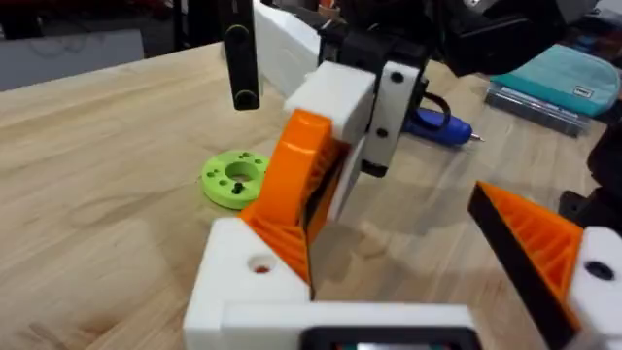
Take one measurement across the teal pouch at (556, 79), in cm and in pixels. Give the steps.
True size ~ 10.7 cm
Edges: (549, 102), (568, 48)
Size in the image = sqrt((568 - 549)**2 + (102 - 48)**2) = 57 px
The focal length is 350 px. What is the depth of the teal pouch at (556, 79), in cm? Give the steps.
Depth = focal length * true size / size in the image = 350 * 10.7 / 57 = 65.7 cm
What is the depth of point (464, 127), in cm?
54.8
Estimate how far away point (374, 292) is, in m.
0.336
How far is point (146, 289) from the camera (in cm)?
29.8
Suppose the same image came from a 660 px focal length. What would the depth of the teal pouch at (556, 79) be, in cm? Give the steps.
Depth = focal length * true size / size in the image = 660 * 10.7 / 57 = 123.9 cm
